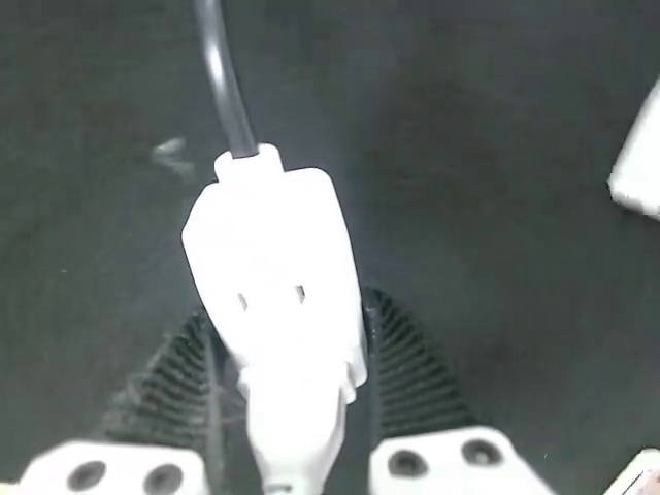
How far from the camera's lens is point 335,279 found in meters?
0.106

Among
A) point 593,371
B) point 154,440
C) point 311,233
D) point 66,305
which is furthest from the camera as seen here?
point 593,371

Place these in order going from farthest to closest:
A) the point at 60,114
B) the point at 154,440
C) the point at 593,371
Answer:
the point at 593,371 → the point at 60,114 → the point at 154,440

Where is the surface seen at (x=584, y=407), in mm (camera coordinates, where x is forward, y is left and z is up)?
(200, -111, -71)

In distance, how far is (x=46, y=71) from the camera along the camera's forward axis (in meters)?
0.142

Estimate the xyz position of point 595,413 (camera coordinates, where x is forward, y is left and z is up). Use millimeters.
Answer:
(202, -117, -74)

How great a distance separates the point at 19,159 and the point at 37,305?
52 millimetres

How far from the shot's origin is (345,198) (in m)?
0.163

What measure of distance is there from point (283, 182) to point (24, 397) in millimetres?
150

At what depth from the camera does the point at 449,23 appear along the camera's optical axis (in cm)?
14.6

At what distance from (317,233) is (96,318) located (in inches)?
4.34

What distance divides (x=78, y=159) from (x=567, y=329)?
18.9 cm

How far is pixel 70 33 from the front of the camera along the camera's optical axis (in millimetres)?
139

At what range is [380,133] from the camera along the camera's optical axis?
0.156m

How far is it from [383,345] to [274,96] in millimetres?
88

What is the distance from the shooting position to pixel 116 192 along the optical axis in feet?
0.511

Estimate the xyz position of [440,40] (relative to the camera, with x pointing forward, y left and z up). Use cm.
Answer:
(14.8, -3.7, 6.3)

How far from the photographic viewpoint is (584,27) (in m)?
0.149

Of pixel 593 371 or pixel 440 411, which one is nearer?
pixel 440 411

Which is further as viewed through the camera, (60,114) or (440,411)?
(60,114)

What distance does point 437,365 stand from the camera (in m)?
0.099

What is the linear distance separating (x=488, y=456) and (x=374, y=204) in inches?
3.93

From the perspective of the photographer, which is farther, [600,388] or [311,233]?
[600,388]
